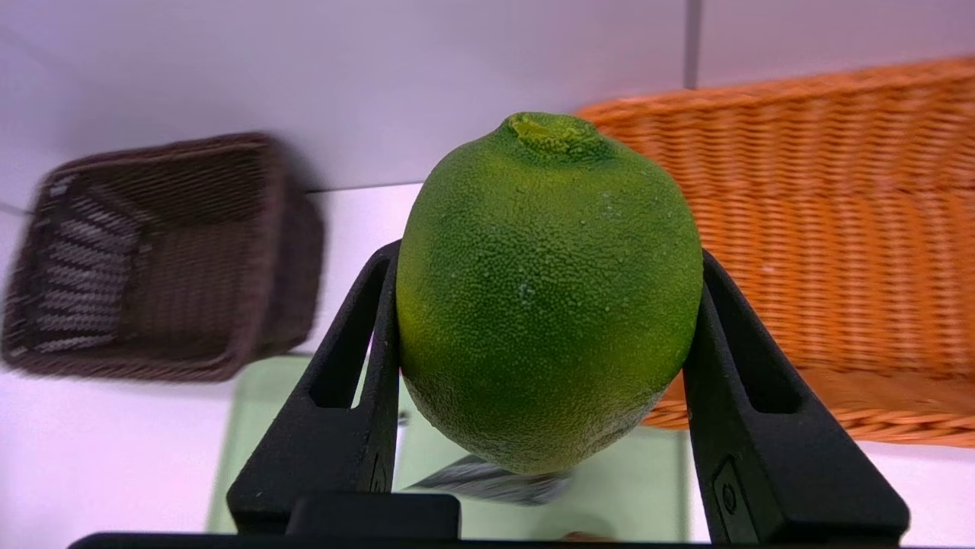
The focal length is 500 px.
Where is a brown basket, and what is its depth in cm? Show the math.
Position in the image: (164, 288)
Edge pixels: (21, 247), (320, 262)
Apparent size = √((320 − 21)² + (262 − 247)²) = 299 px
Physical size ≈ 28.9 cm
Distance = focal length × physical size / apparent size = 500 × 28.9 / 299 = 48.3 cm
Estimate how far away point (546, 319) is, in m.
0.084
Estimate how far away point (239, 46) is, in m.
0.304
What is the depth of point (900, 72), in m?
0.262
